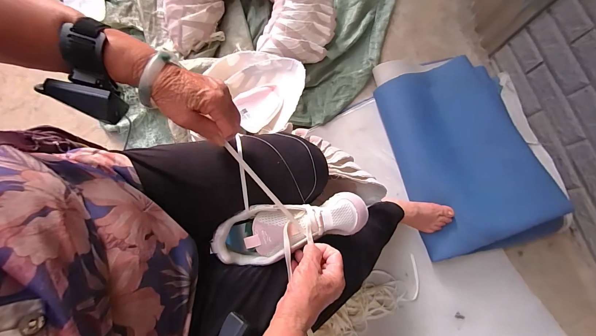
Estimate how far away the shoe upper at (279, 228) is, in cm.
40.1
